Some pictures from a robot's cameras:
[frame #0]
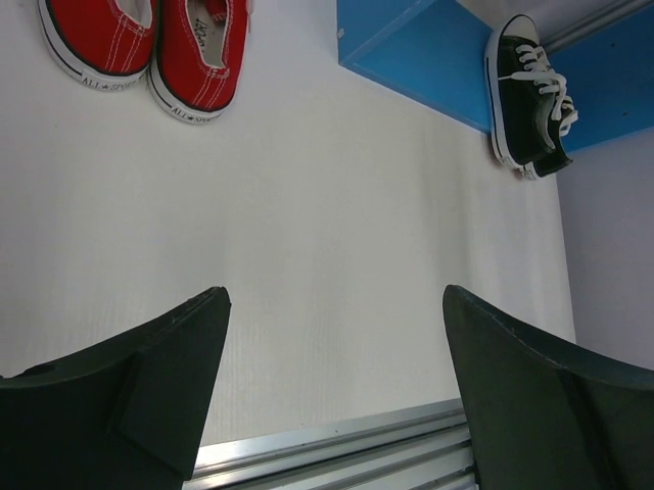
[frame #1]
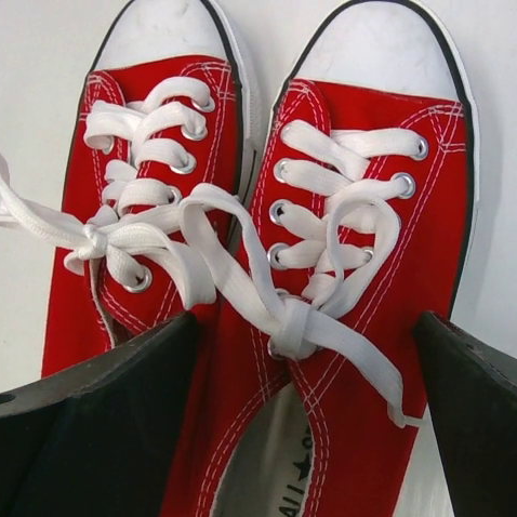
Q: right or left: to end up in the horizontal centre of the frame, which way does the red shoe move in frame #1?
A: left
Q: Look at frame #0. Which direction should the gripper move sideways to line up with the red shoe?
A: left
